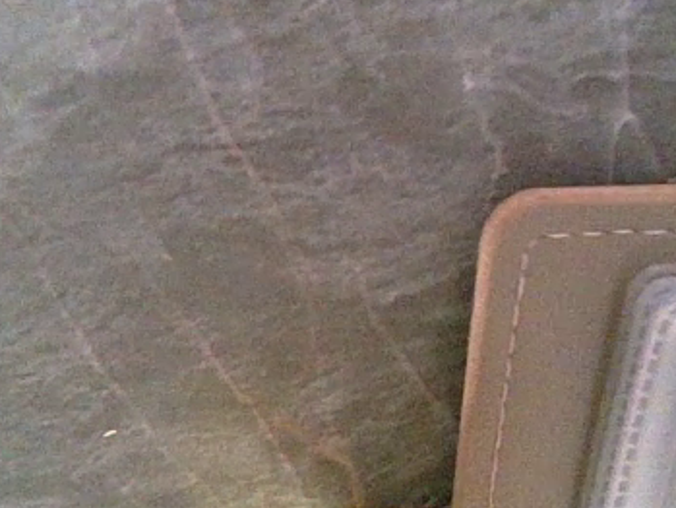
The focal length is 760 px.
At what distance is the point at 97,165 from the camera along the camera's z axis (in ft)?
0.23

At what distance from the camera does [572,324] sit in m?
0.07

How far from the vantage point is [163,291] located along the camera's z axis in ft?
0.24

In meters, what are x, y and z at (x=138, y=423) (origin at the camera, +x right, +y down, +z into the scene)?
(-0.021, 0.018, 0.082)

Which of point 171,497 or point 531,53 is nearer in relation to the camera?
point 531,53

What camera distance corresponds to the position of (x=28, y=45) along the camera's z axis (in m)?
0.06

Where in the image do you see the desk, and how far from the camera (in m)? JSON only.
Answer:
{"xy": [144, 94], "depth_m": 0.066}

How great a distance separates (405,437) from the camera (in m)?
0.08

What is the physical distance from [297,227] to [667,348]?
0.04 meters

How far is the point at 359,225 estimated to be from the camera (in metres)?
0.07

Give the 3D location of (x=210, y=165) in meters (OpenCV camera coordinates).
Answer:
(-0.011, -0.008, 0.069)

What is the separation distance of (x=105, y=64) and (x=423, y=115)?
27 millimetres

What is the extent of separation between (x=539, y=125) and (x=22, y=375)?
0.06 m

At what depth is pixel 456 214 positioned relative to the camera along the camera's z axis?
0.07 metres

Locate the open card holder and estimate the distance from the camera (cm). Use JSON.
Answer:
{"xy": [539, 386], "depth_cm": 7.8}

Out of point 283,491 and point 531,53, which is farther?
point 283,491

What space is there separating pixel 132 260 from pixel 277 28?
26 millimetres

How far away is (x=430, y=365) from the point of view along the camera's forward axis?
0.262 ft
